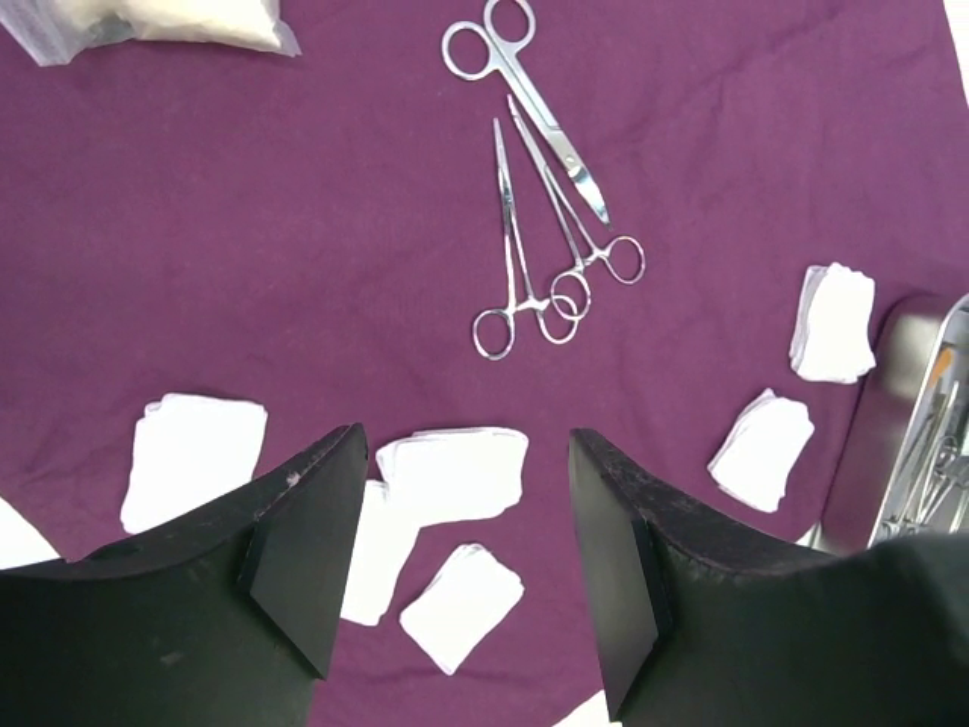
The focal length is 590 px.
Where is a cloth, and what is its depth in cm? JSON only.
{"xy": [473, 591], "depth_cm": 35.5}
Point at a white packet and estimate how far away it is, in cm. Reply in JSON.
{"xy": [52, 29], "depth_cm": 23.1}
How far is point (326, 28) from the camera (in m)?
0.282
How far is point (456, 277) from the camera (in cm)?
32.2
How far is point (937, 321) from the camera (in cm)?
36.7
